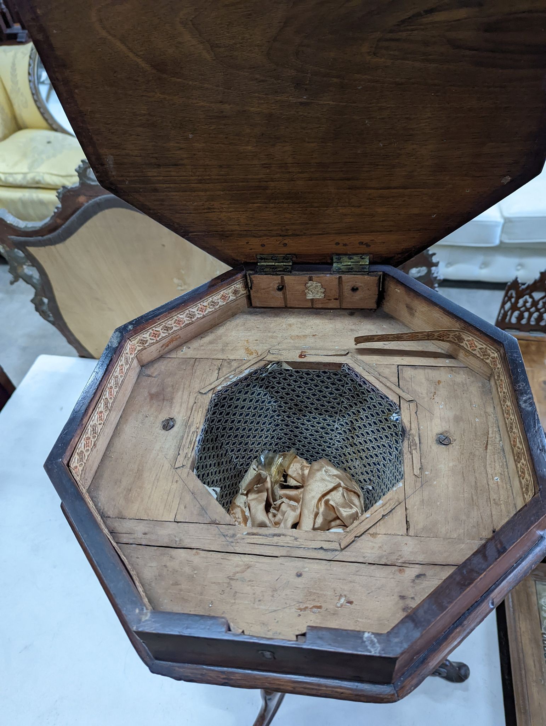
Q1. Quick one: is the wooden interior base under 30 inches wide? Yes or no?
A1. Yes

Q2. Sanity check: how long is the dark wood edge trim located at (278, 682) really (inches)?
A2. 7.3

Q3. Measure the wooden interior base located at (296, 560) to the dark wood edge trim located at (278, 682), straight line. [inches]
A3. 3.5

